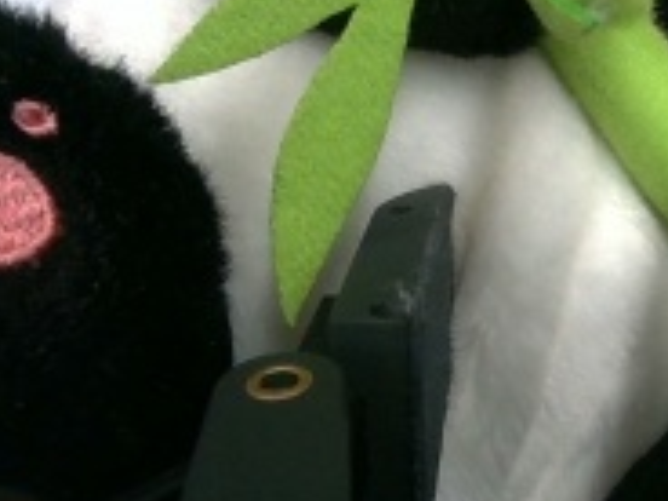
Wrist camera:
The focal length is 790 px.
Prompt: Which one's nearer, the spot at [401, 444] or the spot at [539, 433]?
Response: spot at [401, 444]

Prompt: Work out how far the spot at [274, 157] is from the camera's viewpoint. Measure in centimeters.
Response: 9.5

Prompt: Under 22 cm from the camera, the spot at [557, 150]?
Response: Yes

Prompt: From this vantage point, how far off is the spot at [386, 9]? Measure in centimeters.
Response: 9.3

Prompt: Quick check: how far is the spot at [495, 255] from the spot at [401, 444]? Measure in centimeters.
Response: 3.4

